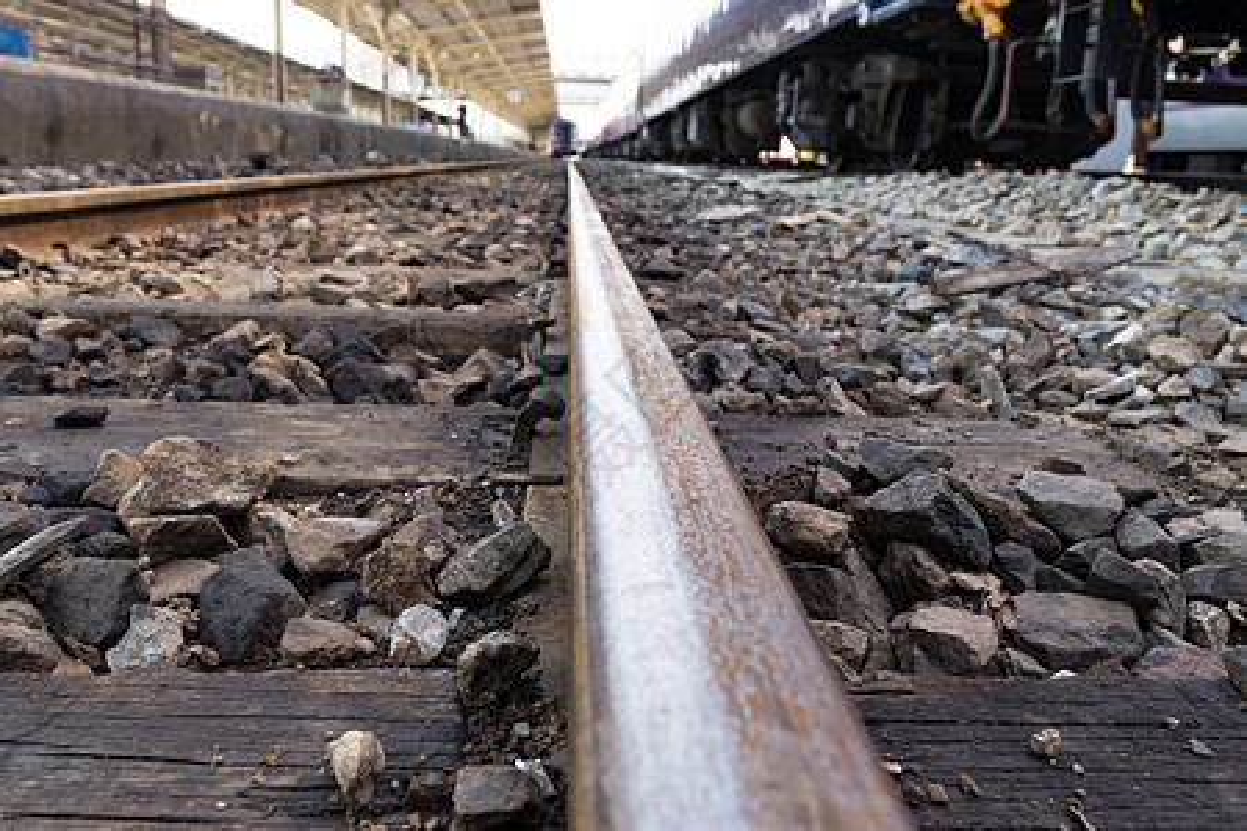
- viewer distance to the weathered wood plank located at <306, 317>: 206.5 cm
